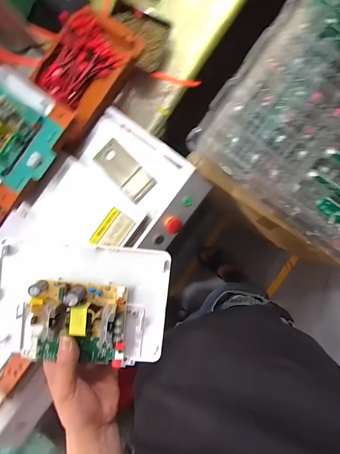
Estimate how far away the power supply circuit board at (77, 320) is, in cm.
29.0
